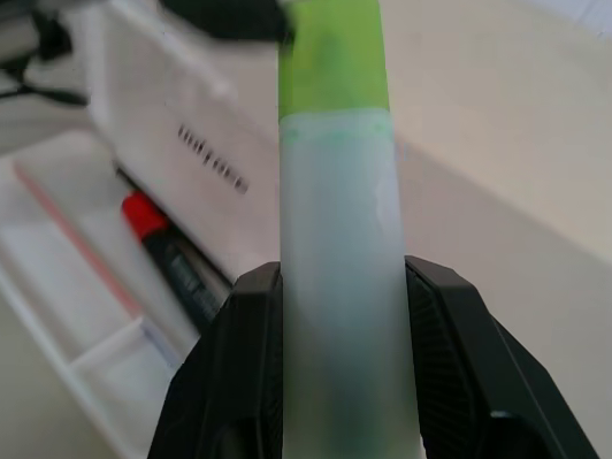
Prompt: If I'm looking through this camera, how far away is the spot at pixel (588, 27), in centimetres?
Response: 53.3 centimetres.

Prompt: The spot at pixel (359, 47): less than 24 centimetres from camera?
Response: Yes.

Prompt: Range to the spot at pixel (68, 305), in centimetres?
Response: 21.7 centimetres.

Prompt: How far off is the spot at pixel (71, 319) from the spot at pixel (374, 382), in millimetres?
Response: 182 millimetres.

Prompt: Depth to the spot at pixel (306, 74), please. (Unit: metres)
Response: 0.103 metres.

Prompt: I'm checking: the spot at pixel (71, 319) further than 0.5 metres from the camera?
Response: No.

